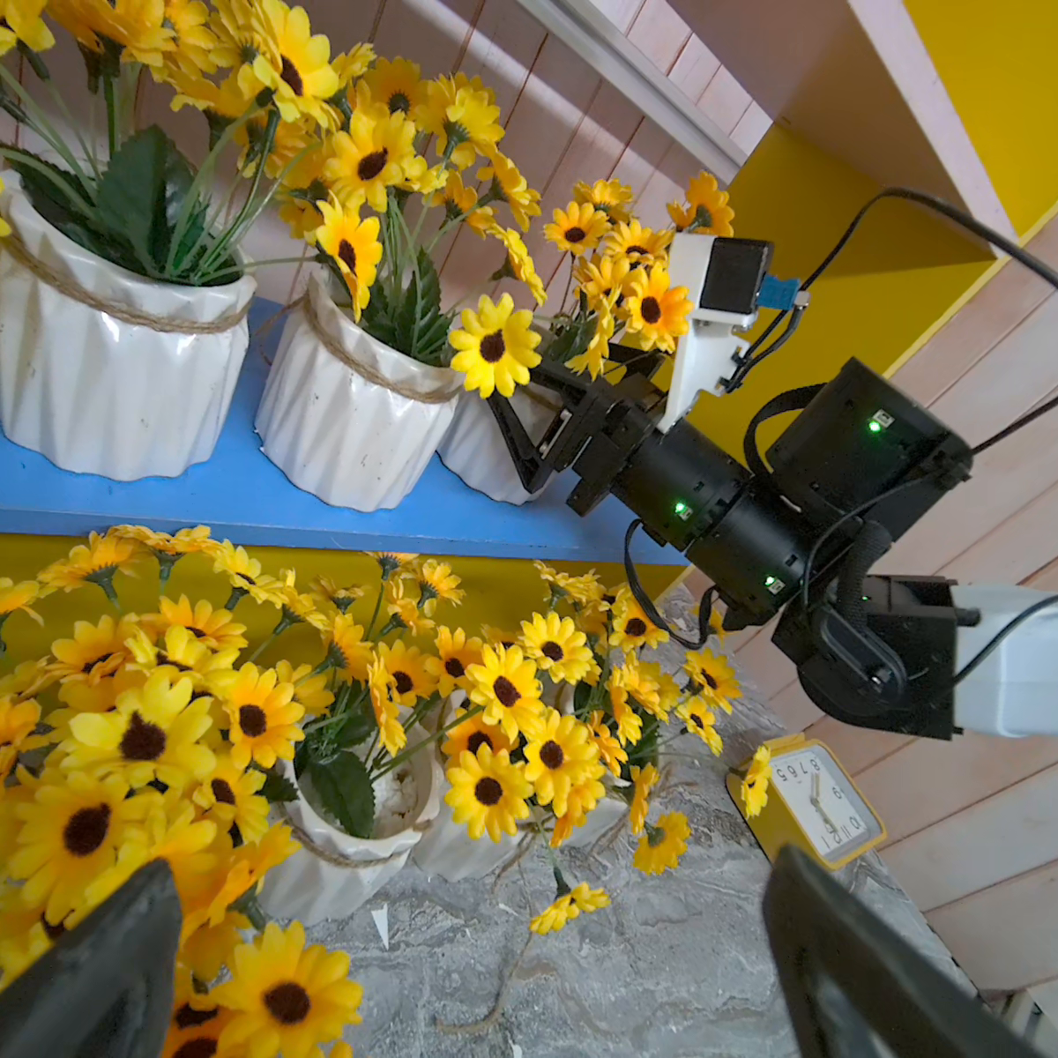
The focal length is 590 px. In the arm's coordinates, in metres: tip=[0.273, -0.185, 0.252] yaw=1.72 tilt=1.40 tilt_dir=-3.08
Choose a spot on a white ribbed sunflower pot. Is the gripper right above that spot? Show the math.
White ribbed sunflower pot: pixel (108, 354)
Spot straight below the gripper: (292, 1041)
Error right in the picture ≈ -0.120 m
Error up in the picture ≈ 0.151 m
Picture right, in the arm's axes = (cos(yaw), sin(yaw)) = (cos(1.72), sin(1.72)) = (-0.149, 0.989)
Picture up, in the arm's axes = (-sin(yaw), cos(yaw)) = (-0.989, -0.149)
Move = error right × picture right + error up × picture up = -0.120 × (-0.149, 0.989) + 0.151 × (-0.989, -0.149) = (-0.131, -0.141) m
Goal = tip + move = (0.273, -0.185) + (-0.131, -0.141) = (0.142, -0.326) m
Length of the move = √((-0.131)² + (-0.141)²) = 0.192 m
Lined up (within 0.02 m)? 0.192 ≥ 0.02, so no
